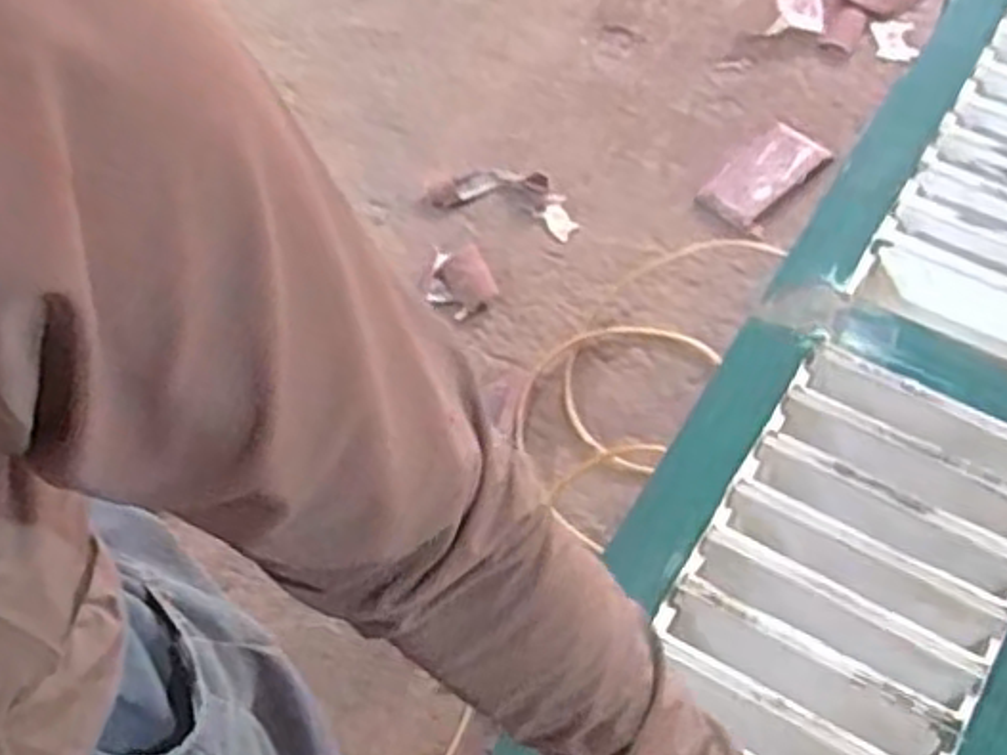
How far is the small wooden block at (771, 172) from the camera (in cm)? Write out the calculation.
Edges: (714, 221), (809, 136)
Actual size ≈ 20.2 cm
Apparent size = √((809 − 714)² + (221 − 136)²) = 127 px
Focal length ≈ 1090 px
Distance = focal length × actual size ÷ apparent size = 1090 × 20.2 ÷ 127 = 173.4 cm
